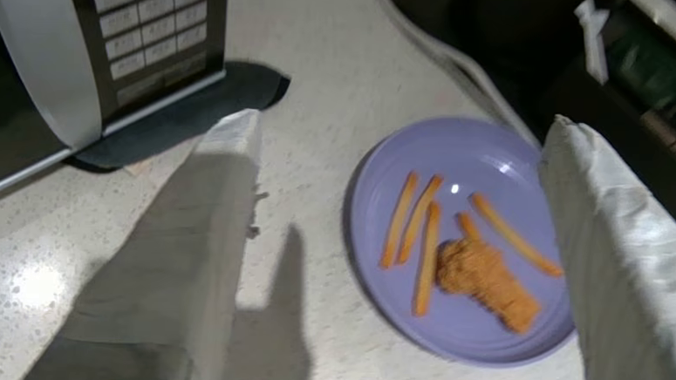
Say the depth of the plate seen at 463,232. (Use 'N/A' if it's out of view.)
=> 40.1 cm.
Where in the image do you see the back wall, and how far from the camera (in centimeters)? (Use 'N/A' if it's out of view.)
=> N/A
Say the depth of the spot at 587,86.
=> 38.7 cm.
